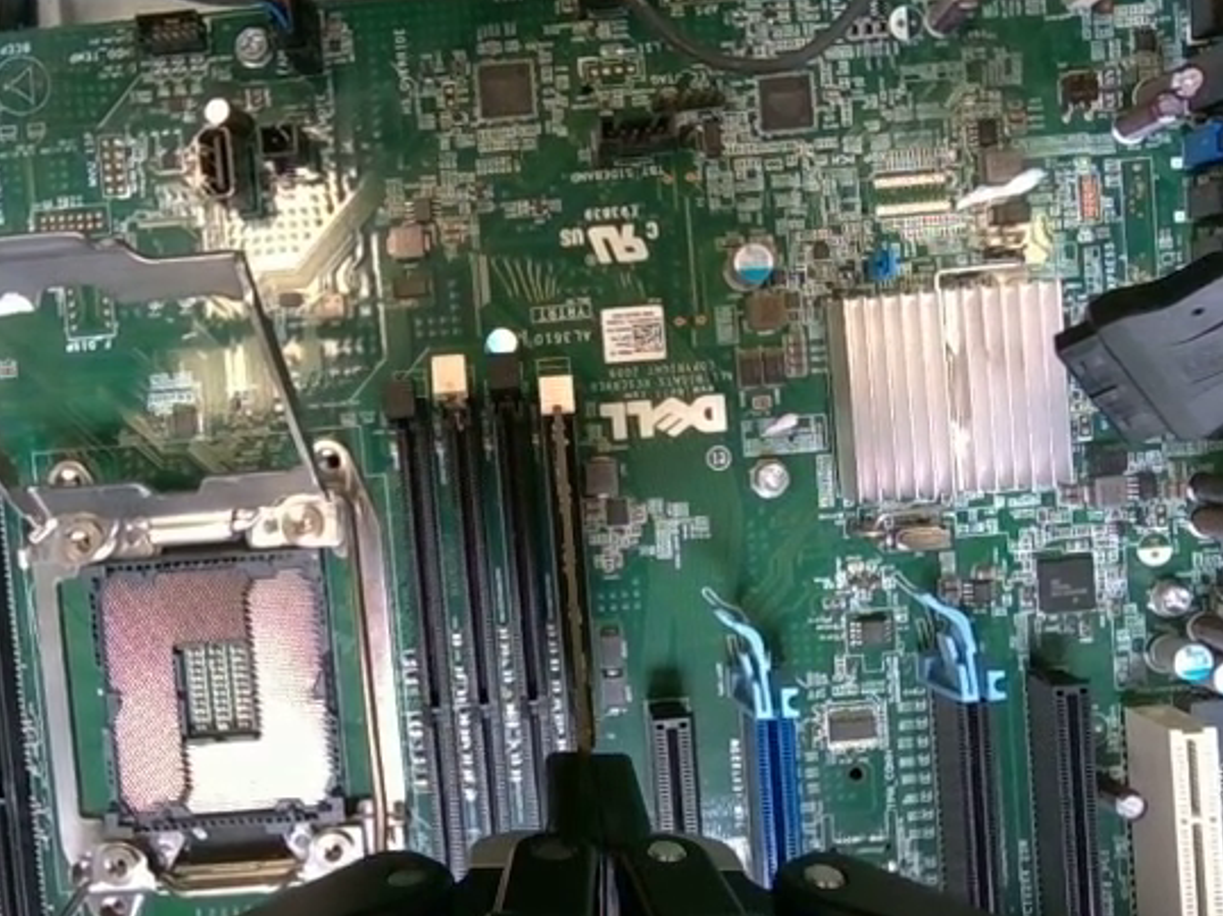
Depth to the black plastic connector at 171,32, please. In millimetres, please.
About 187 mm
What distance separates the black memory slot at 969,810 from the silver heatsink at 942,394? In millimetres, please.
About 89 mm
